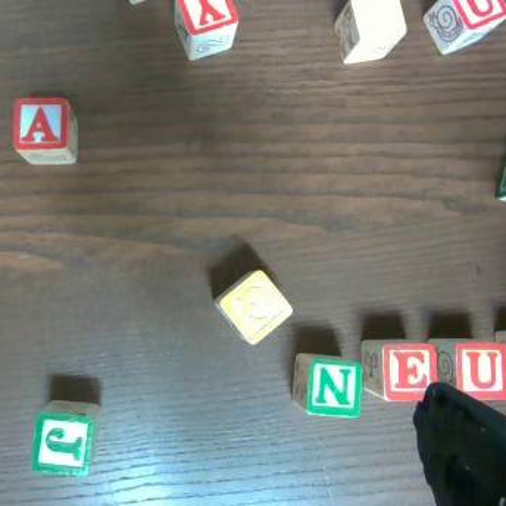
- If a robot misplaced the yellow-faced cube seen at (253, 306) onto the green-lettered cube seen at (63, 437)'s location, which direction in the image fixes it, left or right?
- Right.
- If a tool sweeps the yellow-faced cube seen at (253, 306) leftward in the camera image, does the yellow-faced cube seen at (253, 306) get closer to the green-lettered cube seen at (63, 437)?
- Yes.
